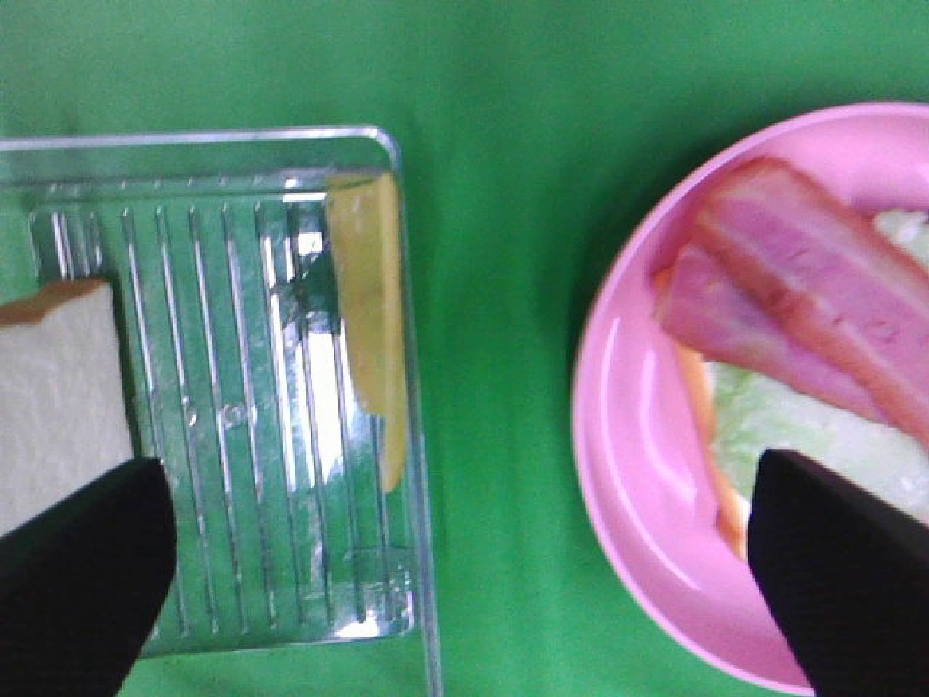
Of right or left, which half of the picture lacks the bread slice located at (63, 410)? right
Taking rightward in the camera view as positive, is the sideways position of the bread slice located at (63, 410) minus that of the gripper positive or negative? negative
